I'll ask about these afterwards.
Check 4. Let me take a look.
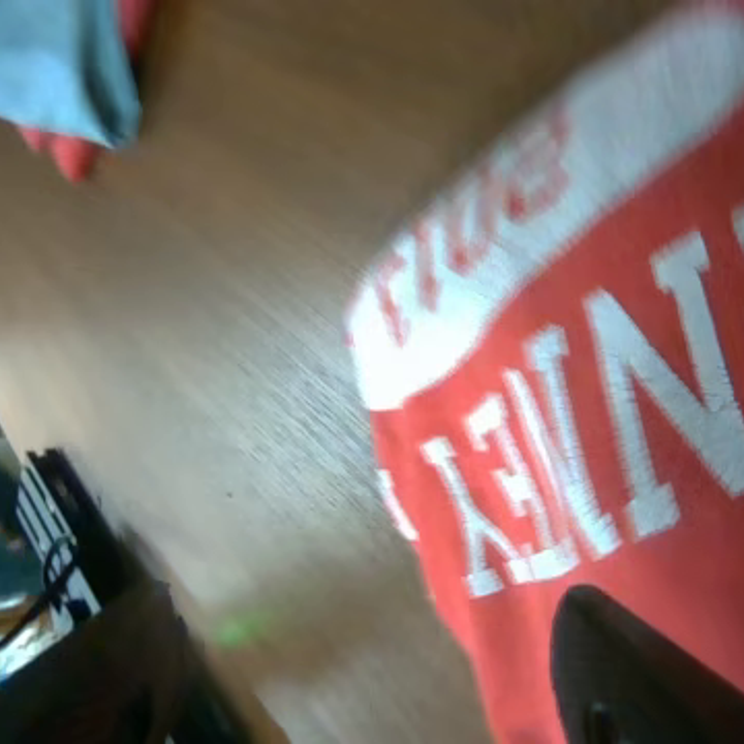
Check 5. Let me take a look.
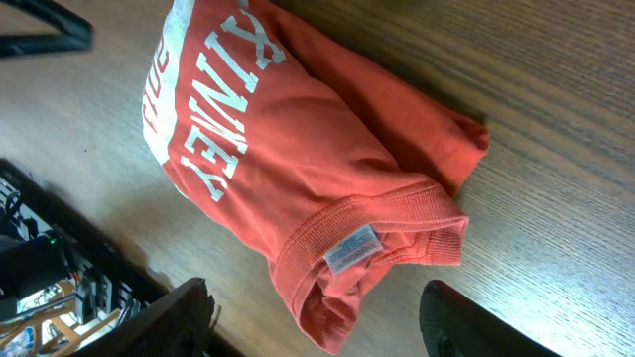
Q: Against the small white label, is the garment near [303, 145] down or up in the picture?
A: up
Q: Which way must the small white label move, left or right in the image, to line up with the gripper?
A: left
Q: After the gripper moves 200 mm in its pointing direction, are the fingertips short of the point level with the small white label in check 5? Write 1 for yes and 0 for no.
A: 0
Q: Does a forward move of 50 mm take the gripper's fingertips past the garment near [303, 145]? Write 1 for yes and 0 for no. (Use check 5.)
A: 0
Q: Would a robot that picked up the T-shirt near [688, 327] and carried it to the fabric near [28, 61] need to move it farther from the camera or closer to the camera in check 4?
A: farther
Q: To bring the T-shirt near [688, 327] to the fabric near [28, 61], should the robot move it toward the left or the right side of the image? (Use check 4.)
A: left
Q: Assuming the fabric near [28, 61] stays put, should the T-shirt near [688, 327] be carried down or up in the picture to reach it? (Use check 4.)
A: up
